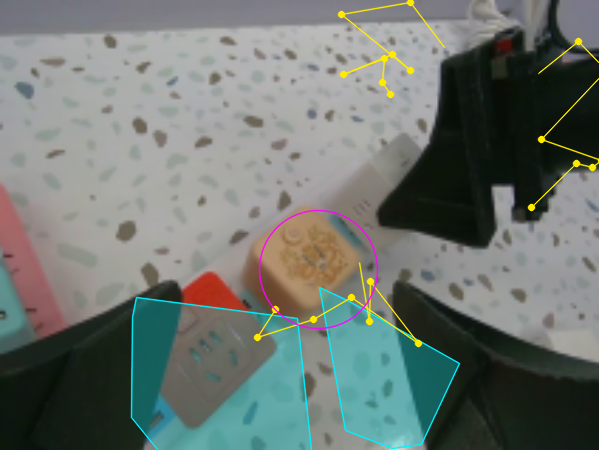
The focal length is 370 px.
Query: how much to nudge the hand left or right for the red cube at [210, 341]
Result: left by 4.1 centimeters
